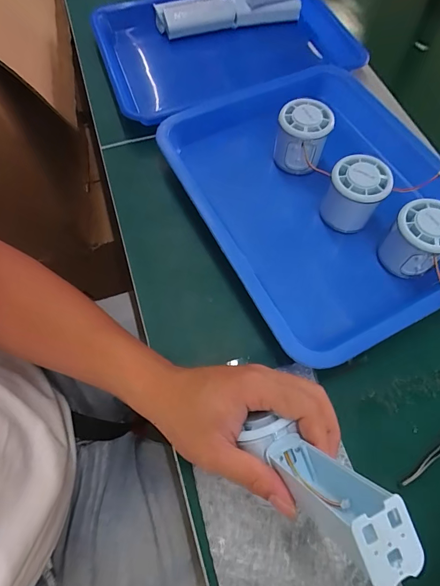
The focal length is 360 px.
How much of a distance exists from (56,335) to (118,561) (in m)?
0.26

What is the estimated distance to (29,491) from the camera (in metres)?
0.29

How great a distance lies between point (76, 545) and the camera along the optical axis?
37.4cm

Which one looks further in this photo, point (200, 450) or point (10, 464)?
point (10, 464)

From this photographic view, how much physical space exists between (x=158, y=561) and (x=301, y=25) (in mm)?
754

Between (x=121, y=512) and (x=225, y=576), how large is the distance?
7.77 inches

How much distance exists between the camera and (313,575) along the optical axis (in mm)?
249

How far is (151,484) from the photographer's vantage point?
0.43 metres

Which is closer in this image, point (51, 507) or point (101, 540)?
point (51, 507)

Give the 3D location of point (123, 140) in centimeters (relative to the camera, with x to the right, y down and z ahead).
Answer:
(-11.9, -18.9, 44.9)

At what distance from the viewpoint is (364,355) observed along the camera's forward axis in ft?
1.04

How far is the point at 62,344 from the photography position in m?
0.30

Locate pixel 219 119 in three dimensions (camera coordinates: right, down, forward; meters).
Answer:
(0.000, -0.208, 0.432)

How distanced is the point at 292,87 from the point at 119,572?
0.58 m

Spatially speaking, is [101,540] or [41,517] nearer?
[41,517]

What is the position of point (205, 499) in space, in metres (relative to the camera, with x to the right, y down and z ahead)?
(-0.011, 0.161, 0.277)

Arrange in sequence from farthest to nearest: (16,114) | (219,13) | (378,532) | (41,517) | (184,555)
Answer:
1. (219,13)
2. (16,114)
3. (184,555)
4. (41,517)
5. (378,532)

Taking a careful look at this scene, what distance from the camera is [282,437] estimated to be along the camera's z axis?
235mm

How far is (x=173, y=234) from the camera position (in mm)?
383

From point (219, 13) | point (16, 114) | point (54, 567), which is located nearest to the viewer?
point (54, 567)

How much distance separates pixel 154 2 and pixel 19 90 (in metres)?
0.26

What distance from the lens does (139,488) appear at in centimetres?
42.7

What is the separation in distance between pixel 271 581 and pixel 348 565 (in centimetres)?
5.6
